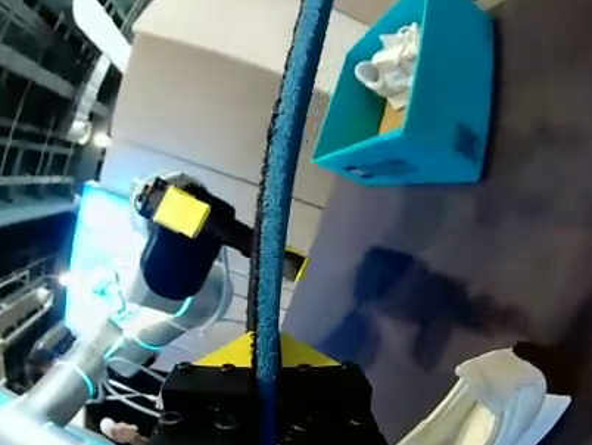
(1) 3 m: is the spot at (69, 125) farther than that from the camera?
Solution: yes
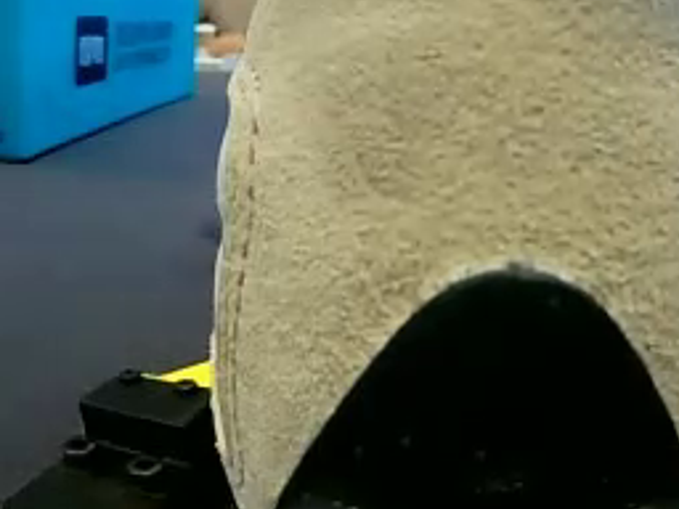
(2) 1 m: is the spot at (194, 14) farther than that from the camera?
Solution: no
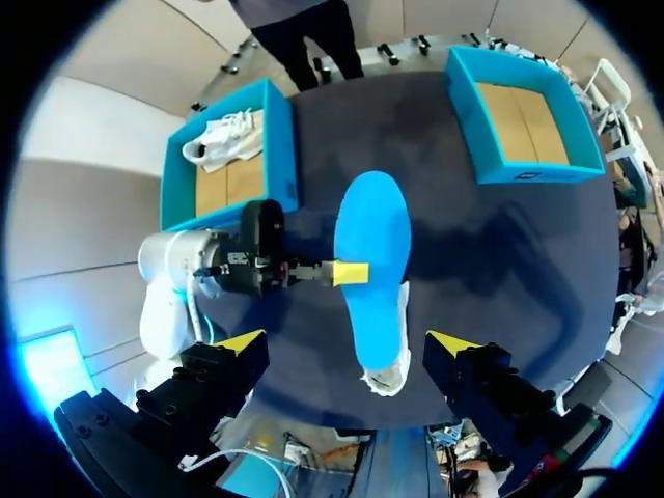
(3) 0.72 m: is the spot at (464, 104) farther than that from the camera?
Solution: no
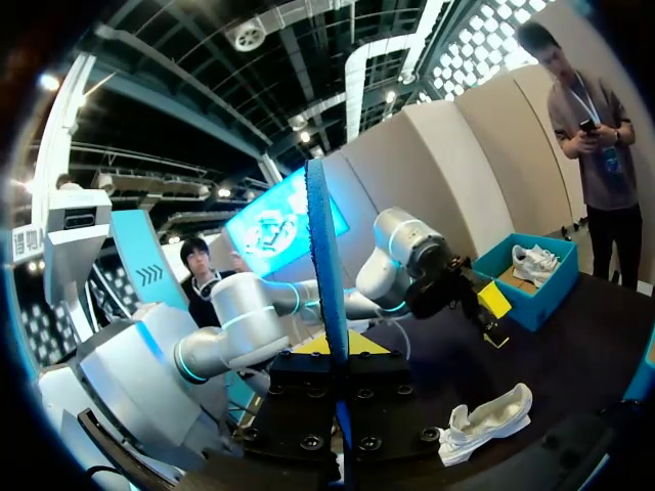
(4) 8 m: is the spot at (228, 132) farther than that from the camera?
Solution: no
